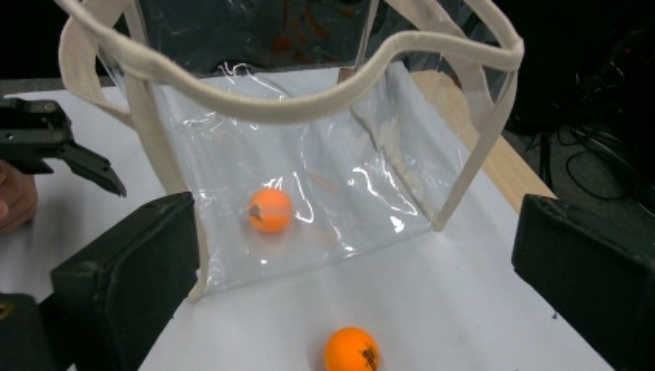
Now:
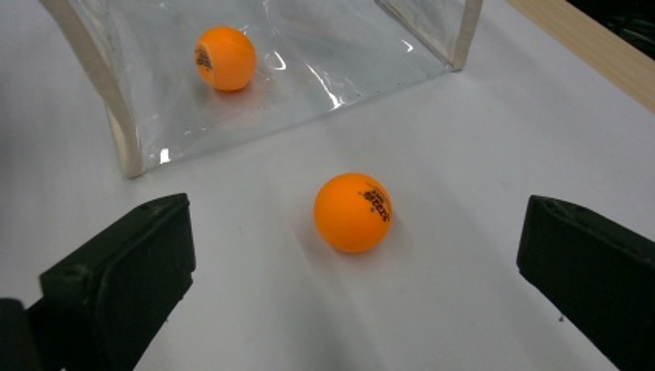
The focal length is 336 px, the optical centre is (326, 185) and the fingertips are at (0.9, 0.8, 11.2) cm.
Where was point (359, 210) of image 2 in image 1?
[358, 365]
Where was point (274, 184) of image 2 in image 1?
[295, 318]
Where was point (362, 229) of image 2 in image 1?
out of view
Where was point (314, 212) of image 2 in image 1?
[326, 357]
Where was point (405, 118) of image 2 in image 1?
[395, 270]
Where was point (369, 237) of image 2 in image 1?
out of view
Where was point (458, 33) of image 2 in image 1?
[445, 200]
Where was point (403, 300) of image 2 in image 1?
out of view
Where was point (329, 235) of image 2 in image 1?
out of view
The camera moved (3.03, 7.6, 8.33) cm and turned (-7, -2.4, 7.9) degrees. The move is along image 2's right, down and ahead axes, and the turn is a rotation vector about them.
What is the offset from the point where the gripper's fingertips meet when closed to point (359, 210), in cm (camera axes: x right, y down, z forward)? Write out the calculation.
Match in image 1: (358, 365)
Lens distortion: small
Corrected for the turn = (358, 365) rotated by (7, 2.4, -7.9) degrees = (391, 310)
Shift in y = 310 - 210 = 100 px
Pixels from centre = 310 - 185 = 125 px
Depth = (focal length * move down - pixels from centre * move ahead) / shift = (336 * 7.6 - 125 * 8.33) / 100 = (2553.6 - 1041.25) / 100 = 1512.35 / 100 = 15.1 cm
Right of the camera = (x - centre x) * depth / focal length = (359 - 326) * 15.1 / 336 = 1.5 cm
Down from the camera = (y - centre y) * depth / focal length = (210 - 185) * 15.1 / 336 = 1.1 cm
Offset = (right, down, depth) - fingertips = (1.5, 1.1, 15.1) - (0.9, 0.8, 11.2) = (0.6, 0.3, 3.9) cm
Between the fingers? no
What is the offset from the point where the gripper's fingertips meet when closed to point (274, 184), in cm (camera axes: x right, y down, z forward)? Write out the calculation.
Match in image 1: (295, 318)
Lens distortion: small
Corrected for the turn = (295, 318) rotated by (7, 2.4, -7.9) degrees = (325, 274)
Shift in y = 274 - 184 = 90 px
Pixels from centre = 274 - 185 = 89 px
Depth = (focal length * move down - pixels from centre * move ahead) / shift = (336 * 7.6 - 89 * 8.33) / 90 = (2553.6 - 741.37) / 90 = 1812.23 / 90 = 20.1 cm
Right of the camera = (x - centre x) * depth / focal length = (274 - 326) * 20.1 / 336 = -3.1 cm
Down from the camera = (y - centre y) * depth / focal length = (184 - 185) * 20.1 / 336 = -0.1 cm
Offset = (right, down, depth) - fingertips = (-3.1, -0.1, 20.1) - (0.9, 0.8, 11.2) = (-4.0, -0.9, 8.9) cm
Between the fingers? no
